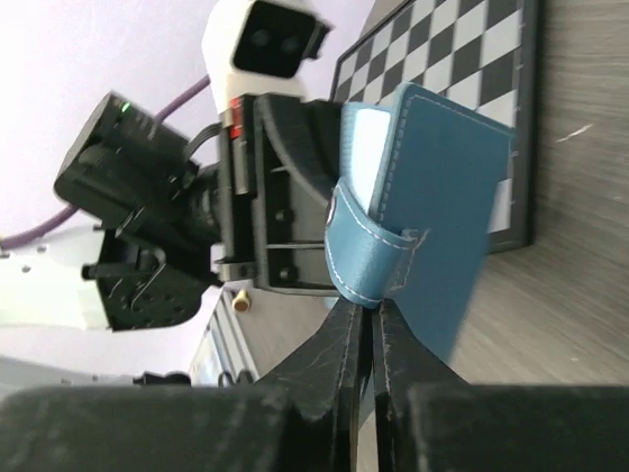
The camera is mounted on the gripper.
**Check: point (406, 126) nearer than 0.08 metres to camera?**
no

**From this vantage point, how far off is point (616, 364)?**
roughly 0.233 metres

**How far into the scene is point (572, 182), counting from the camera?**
roughly 0.290 metres

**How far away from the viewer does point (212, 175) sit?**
roughly 0.305 metres

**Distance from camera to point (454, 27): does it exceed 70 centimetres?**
no

